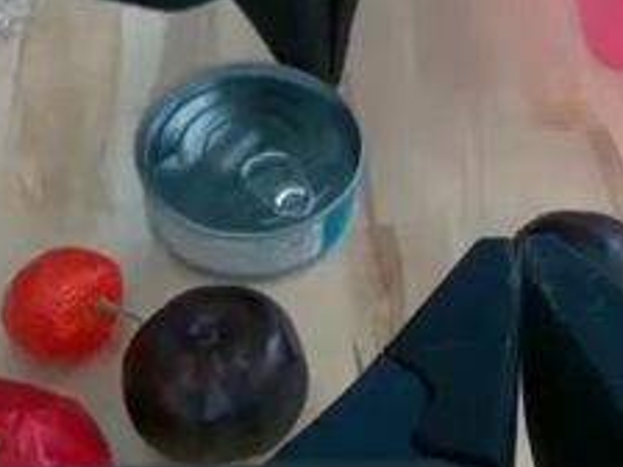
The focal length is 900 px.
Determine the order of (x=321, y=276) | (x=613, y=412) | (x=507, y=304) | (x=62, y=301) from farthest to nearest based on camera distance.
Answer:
1. (x=321, y=276)
2. (x=62, y=301)
3. (x=507, y=304)
4. (x=613, y=412)

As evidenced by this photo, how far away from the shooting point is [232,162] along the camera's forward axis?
0.349m

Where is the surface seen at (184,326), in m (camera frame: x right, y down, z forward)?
(-0.037, 0.028, 0.291)

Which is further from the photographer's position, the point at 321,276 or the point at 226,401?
the point at 321,276

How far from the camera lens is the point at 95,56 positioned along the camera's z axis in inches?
16.45

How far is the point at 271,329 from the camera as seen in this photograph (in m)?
0.294

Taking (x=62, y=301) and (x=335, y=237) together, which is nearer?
(x=62, y=301)

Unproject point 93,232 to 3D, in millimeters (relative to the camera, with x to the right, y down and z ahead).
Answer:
(-82, -2, 368)

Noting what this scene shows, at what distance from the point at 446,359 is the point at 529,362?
0.018m

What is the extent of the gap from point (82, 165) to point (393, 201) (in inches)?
5.02

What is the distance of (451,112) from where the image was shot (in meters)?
0.408

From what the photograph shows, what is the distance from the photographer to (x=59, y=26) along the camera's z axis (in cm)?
42.8

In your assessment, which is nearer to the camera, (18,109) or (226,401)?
(226,401)

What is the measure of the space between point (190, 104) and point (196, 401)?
0.125m

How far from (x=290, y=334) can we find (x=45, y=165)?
0.474 feet

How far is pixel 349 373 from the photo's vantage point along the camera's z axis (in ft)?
1.107

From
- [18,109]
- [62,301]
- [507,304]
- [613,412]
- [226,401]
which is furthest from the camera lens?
[18,109]

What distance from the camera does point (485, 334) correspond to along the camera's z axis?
0.258 feet

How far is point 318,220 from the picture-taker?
338 millimetres

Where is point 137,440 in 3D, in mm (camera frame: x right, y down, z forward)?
(-56, 68, 322)

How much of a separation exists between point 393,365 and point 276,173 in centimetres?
27.5

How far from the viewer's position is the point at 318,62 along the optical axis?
1.218 ft

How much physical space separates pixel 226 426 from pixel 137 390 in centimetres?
2.9
